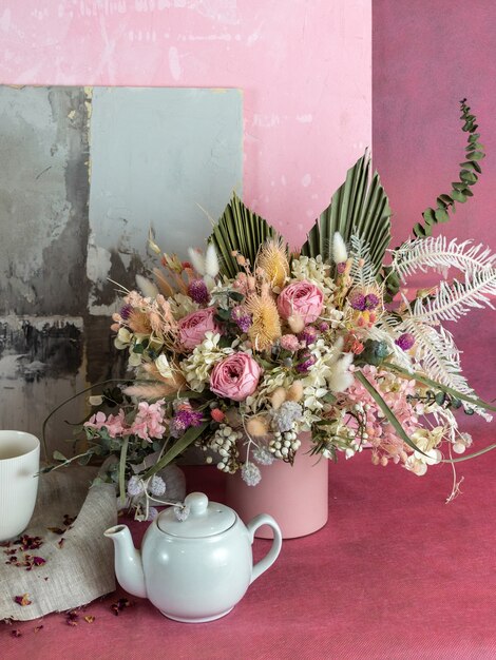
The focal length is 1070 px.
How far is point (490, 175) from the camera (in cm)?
170.5
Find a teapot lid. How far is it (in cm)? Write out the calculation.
Location: (197, 518)
Edges: (157, 523), (235, 515)
Size in the image = √((235 - 157)² + (523 - 515)²) = 78 px
Actual size ≈ 8.7 cm
Depth = focal length × actual size / size in the image = 1070 × 8.7 / 78 = 119.3 cm
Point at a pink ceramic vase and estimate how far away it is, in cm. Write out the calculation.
Location: (285, 493)
Edges: (233, 508), (327, 482)
Size in the image = √((327 - 233)² + (508 - 482)²) = 98 px
Actual size ≈ 12.4 cm
Depth = focal length × actual size / size in the image = 1070 × 12.4 / 98 = 135.4 cm
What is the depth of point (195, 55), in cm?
153.0
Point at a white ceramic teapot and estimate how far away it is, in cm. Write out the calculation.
Location: (193, 560)
Edges: (115, 570), (280, 545)
Size in the image = √((280 - 115)² + (570 - 545)²) = 167 px
Actual size ≈ 18.2 cm
Depth = focal length × actual size / size in the image = 1070 × 18.2 / 167 = 116.6 cm
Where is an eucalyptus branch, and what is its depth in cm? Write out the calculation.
Location: (463, 176)
Edges: (430, 235), (475, 117)
Size in the image = √((475 - 430)² + (235 - 117)²) = 126 px
Actual size ≈ 16.5 cm
Depth = focal length × actual size / size in the image = 1070 × 16.5 / 126 = 140.1 cm
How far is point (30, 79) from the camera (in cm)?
150.7
